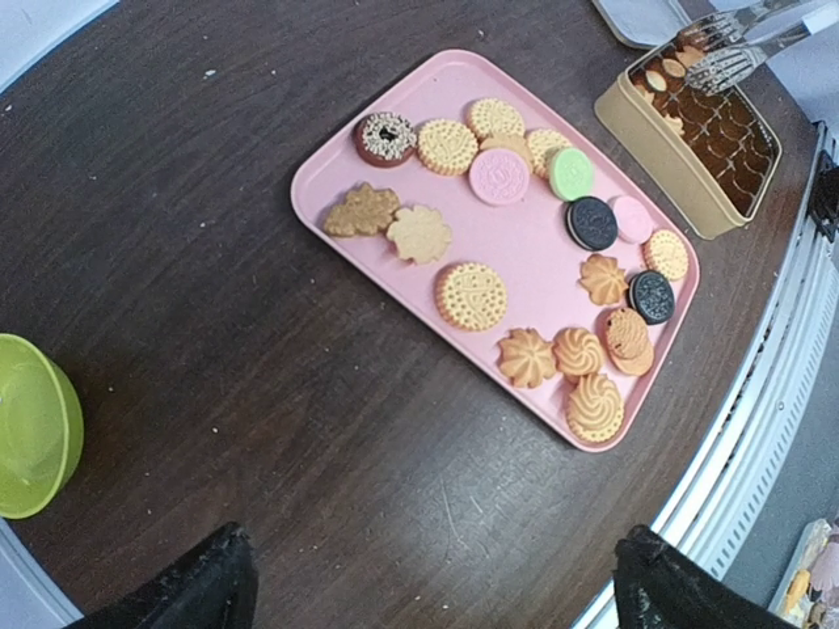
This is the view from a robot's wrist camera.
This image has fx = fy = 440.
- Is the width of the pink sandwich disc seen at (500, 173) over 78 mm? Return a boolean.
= false
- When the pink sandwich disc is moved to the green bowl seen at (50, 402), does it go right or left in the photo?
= left
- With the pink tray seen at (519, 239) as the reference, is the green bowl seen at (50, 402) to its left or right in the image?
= left
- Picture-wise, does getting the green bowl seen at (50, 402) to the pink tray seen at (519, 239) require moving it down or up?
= up
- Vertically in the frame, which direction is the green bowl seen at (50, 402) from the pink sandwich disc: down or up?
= down
